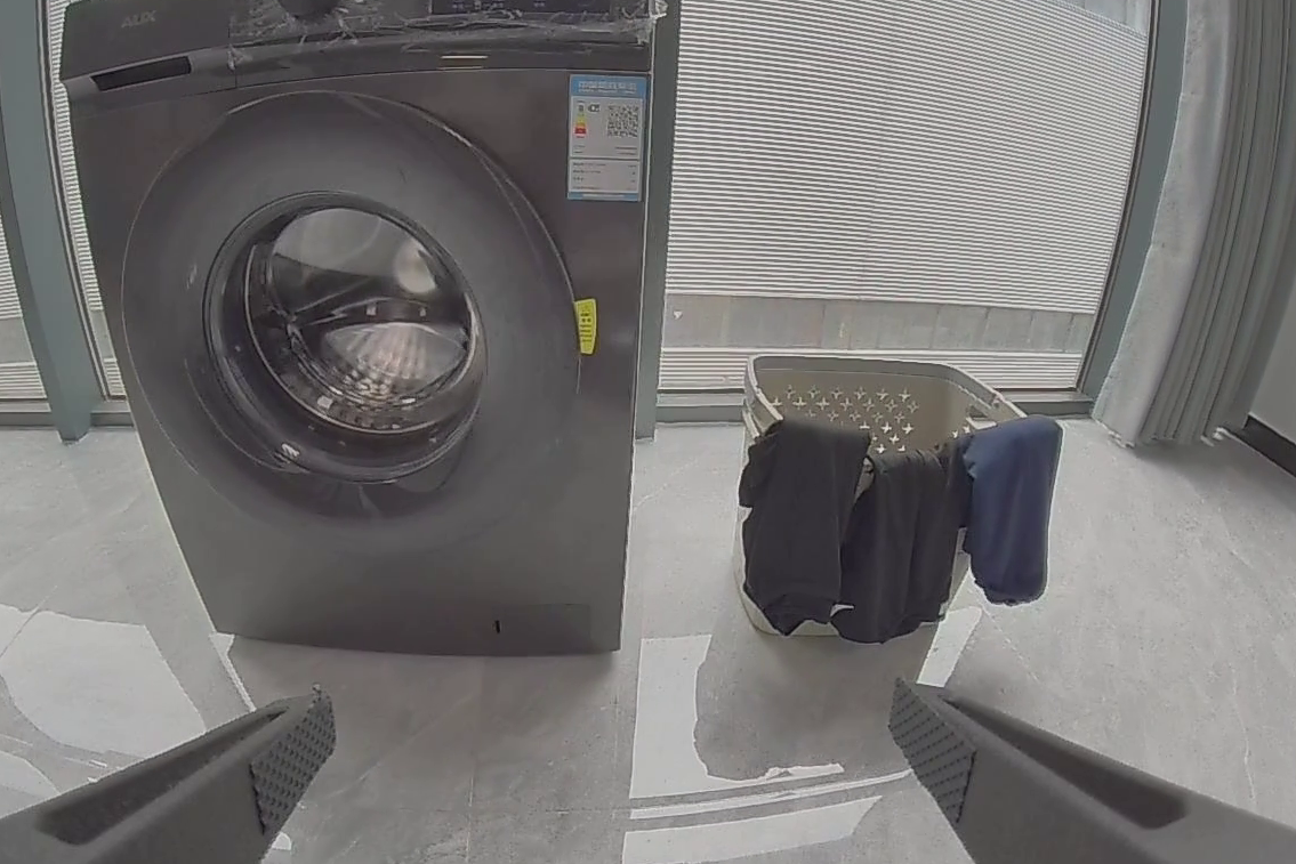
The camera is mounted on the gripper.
| the garment near (802,467) width, estimated | 0.113m. |
| distance between the cloth near (901,540) and the machine near (361,175) | 0.698m. |
| measured depth of the machine | 0.463m. |
